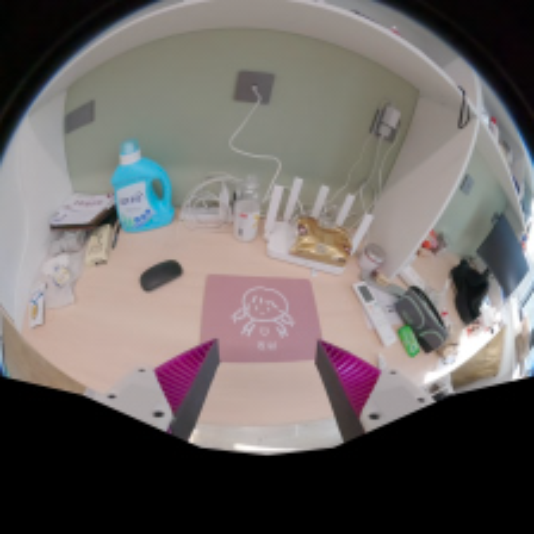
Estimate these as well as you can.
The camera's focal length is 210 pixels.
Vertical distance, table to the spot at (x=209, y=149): 21.3 centimetres
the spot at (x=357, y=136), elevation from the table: 33.5 centimetres
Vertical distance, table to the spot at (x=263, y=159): 19.6 centimetres
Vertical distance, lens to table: 41.0 centimetres
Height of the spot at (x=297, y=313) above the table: 0.0 centimetres
